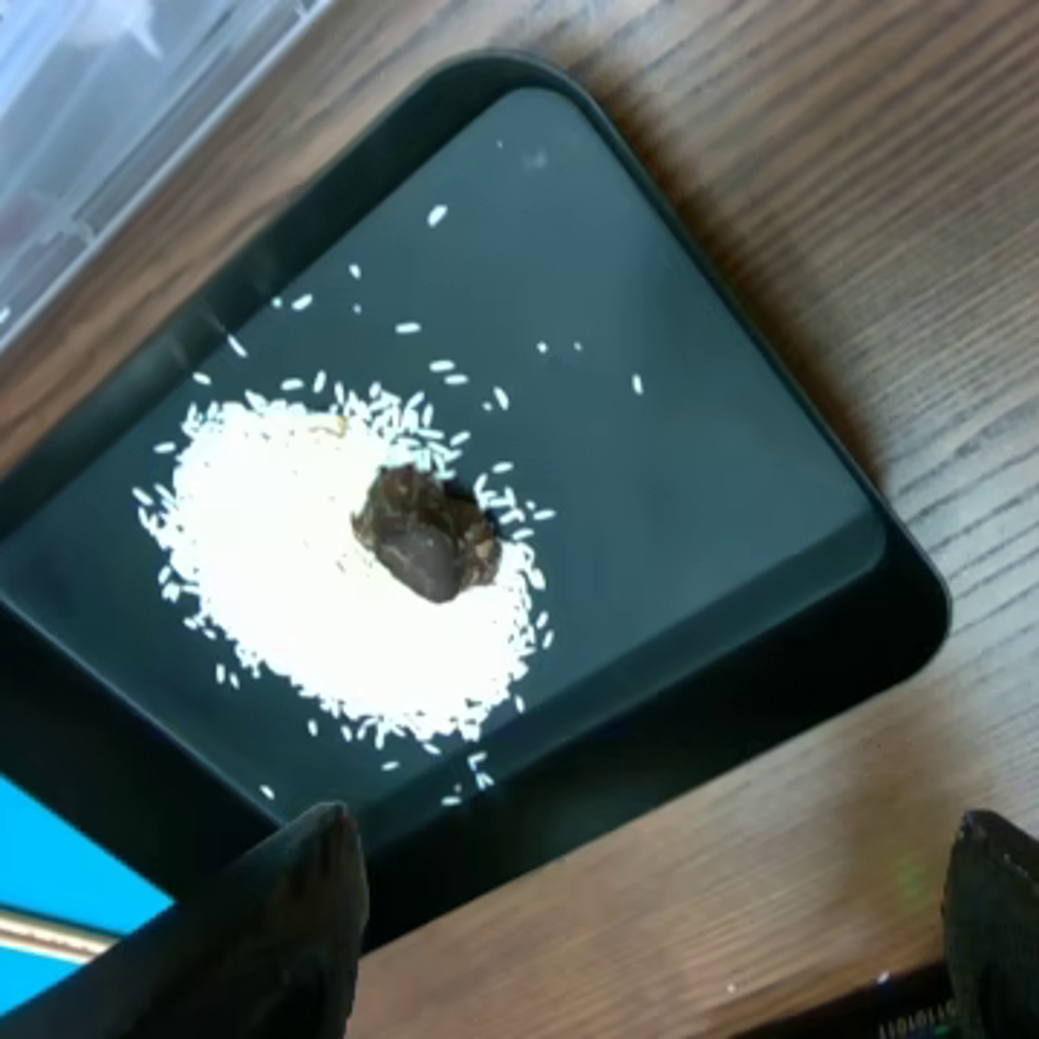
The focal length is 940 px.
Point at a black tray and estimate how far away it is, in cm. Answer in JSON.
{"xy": [688, 466], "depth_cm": 26.7}
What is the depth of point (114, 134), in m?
0.22
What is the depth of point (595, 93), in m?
0.22
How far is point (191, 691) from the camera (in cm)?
31.9
